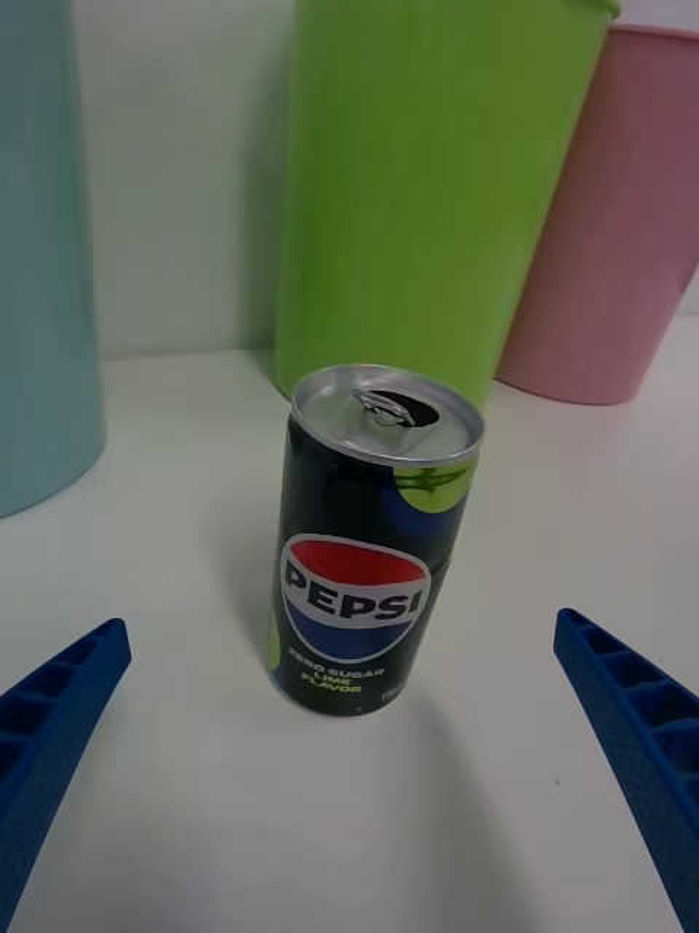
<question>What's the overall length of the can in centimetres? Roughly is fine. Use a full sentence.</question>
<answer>End to end, the can spans about 11 centimeters.</answer>
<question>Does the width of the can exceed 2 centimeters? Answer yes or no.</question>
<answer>yes</answer>
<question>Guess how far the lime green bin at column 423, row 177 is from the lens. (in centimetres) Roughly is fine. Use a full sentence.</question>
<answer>The lime green bin at column 423, row 177 sits 27 centimeters from the camera.</answer>
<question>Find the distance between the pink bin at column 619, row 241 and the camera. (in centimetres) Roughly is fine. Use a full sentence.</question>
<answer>The depth of the pink bin at column 619, row 241 is 37 centimeters.</answer>
